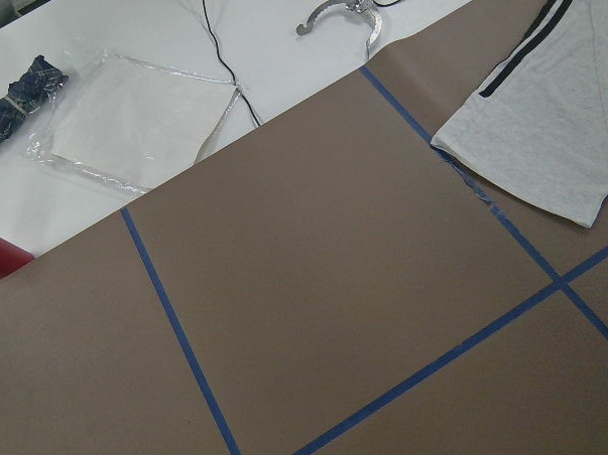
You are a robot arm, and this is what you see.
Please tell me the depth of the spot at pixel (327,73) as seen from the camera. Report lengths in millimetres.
836 millimetres

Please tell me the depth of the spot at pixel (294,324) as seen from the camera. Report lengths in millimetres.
552 millimetres

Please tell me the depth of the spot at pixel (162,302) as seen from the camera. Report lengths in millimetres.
592 millimetres

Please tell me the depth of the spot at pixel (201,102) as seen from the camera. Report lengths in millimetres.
851 millimetres

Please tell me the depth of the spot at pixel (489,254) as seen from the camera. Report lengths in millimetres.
548 millimetres

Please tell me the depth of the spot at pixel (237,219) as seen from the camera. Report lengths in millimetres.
624 millimetres

